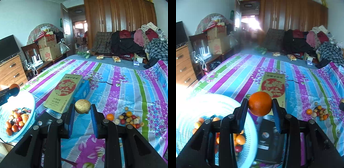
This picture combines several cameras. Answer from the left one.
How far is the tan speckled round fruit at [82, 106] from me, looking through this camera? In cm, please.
Around 10.9 centimetres.
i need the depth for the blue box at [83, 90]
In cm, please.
It's about 44.8 centimetres away.
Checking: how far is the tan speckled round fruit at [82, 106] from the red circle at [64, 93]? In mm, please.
Somewhere around 282 millimetres.
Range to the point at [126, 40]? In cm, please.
It's roughly 118.1 centimetres from the lens.
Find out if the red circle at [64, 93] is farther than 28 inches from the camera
No.
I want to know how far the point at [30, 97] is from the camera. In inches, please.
14.2 inches or so.
